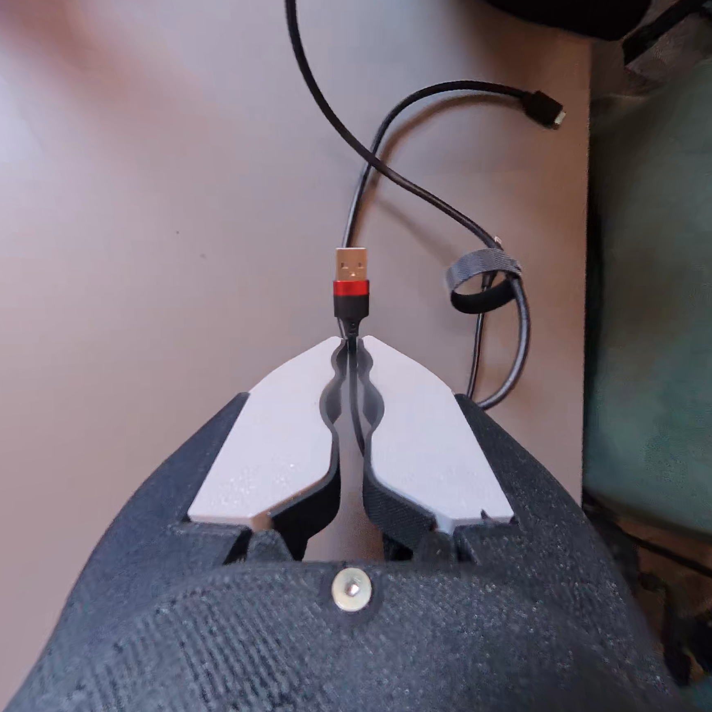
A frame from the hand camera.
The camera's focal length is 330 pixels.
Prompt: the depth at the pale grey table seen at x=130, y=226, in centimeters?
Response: The pale grey table seen at x=130, y=226 sits about 14.1 cm away.

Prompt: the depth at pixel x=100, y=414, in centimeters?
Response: Pixel x=100, y=414 sits about 13.6 cm away.

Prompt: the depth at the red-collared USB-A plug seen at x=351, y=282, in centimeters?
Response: The red-collared USB-A plug seen at x=351, y=282 sits about 12.4 cm away.

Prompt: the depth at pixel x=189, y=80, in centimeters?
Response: Pixel x=189, y=80 sits about 15.0 cm away.

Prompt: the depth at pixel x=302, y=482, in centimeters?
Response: Pixel x=302, y=482 sits about 6.9 cm away.

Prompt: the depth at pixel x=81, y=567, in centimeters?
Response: Pixel x=81, y=567 sits about 13.2 cm away.

